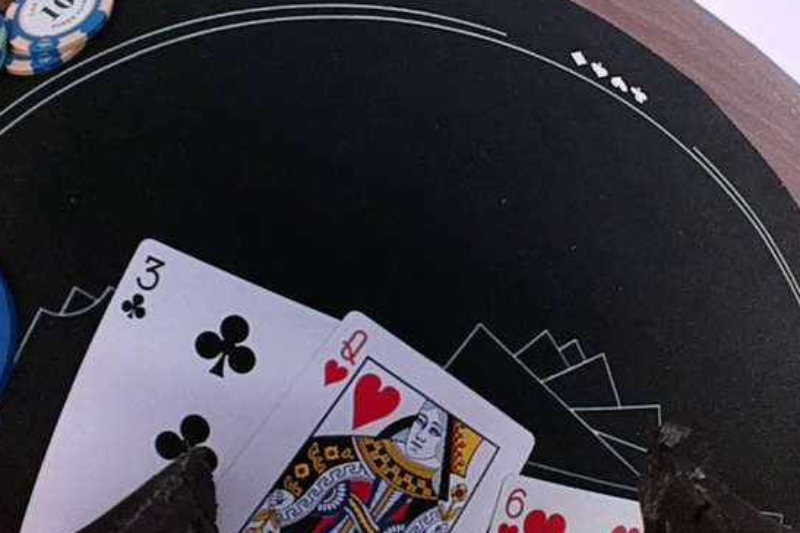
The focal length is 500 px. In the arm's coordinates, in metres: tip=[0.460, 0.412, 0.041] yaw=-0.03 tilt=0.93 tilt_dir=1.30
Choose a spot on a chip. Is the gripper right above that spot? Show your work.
Chip: at (63, 10)
Spot straight below the gripper: (404, 482)
Offset right in the picture ≈ -0.119 m
Offset up in the picture ≈ 0.124 m
Picture right, in the arm's axes = (cos(yaw), sin(yaw)) = (cos(-0.03), sin(-0.03)) = (1.000, -0.030)
Picture up, in the arm's axes = (-sin(yaw), cos(yaw)) = (0.030, 1.000)
Move = offset right × picture right + offset up × picture up = -0.119 × (1.000, -0.030) + 0.124 × (0.030, 1.000) = (-0.115, 0.128) m
Target = tip + move = (0.460, 0.412) + (-0.115, 0.128) = (0.345, 0.540) m
Distance to move = √((-0.115)² + 0.128²) = 0.172 m
Lined up (within 0.02 m)? 0.172 ≥ 0.02, so no
